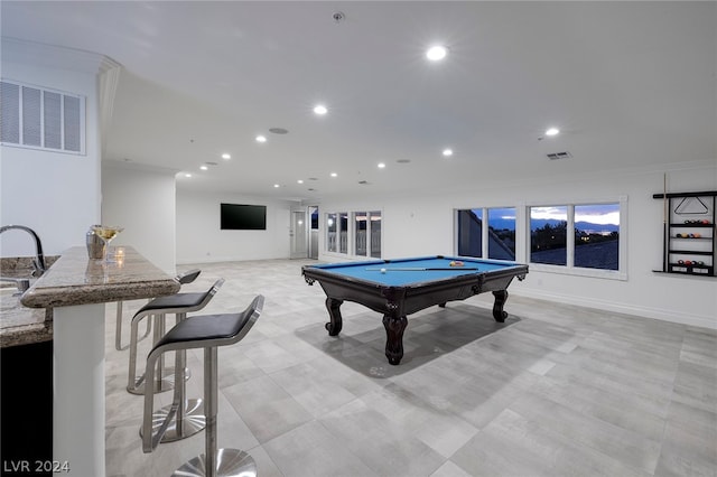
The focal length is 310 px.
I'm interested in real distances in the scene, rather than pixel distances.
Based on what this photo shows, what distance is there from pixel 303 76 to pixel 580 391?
3322 mm

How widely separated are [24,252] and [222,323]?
76.0 inches

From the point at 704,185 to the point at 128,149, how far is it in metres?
8.57

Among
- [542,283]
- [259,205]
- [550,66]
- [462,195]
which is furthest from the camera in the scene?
[259,205]

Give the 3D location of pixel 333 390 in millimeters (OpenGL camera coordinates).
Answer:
(-198, -1195, -2428)

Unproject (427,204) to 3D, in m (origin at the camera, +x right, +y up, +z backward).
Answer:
(1.80, 0.89, -8.04)

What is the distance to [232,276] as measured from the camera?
25.4ft

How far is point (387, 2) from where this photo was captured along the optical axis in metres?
1.60

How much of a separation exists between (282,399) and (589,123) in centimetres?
384

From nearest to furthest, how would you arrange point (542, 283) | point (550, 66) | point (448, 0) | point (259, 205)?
point (448, 0)
point (550, 66)
point (542, 283)
point (259, 205)

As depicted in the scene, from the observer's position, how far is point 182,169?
6531 millimetres

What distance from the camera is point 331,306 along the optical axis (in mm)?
3609

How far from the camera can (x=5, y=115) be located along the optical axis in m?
2.11

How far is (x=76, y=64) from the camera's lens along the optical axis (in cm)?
225

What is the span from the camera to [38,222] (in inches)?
87.8

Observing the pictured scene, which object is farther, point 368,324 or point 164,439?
point 368,324

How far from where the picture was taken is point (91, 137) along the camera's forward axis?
2383mm

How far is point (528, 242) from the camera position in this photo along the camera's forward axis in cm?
618

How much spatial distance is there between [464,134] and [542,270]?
365 centimetres

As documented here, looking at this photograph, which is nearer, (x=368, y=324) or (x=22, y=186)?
(x=22, y=186)

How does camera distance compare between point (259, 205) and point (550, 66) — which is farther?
point (259, 205)

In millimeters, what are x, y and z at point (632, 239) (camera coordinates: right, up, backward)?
(4406, -9, -4961)

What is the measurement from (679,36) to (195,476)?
11.7 ft
